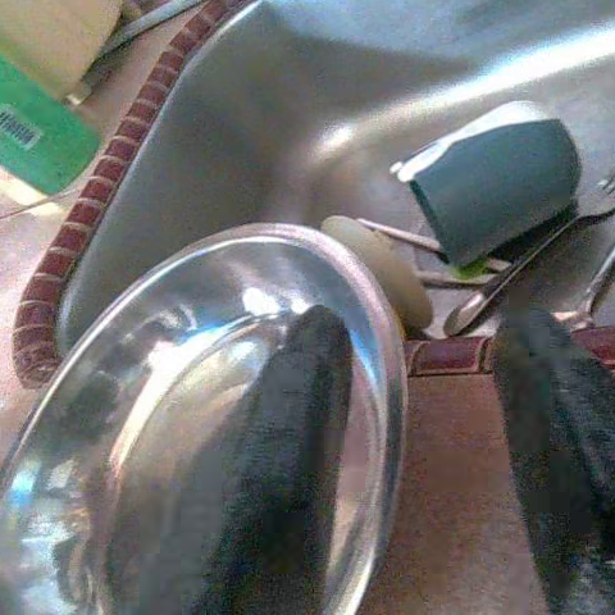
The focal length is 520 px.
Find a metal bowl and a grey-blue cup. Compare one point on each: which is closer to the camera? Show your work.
Metal bowl: at (156, 374), depth ≈ 19.3 cm
Grey-blue cup: at (495, 178), depth ≈ 28.7 cm
Compare the depths: 19.3 < 28.7
Closer: metal bowl
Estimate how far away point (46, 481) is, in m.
0.17
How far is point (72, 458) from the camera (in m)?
0.18
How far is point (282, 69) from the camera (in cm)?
42.3
